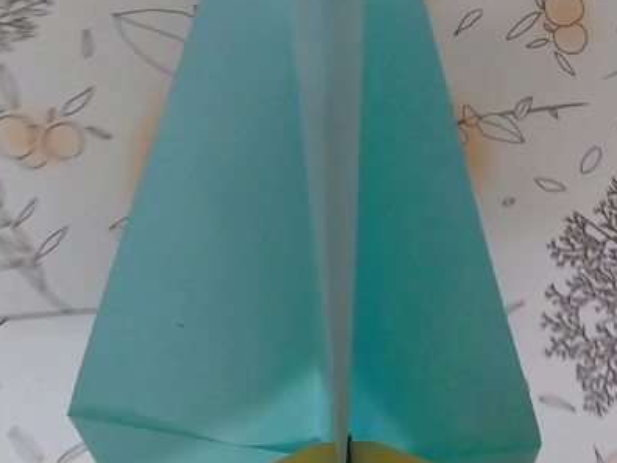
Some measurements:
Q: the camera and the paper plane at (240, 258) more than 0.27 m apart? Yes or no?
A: No.
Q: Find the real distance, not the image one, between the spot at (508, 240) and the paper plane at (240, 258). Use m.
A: 0.064 m.
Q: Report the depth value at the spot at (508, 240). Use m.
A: 0.144 m.
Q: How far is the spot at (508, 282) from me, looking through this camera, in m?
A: 0.144 m.
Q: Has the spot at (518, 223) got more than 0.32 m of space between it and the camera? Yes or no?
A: No.
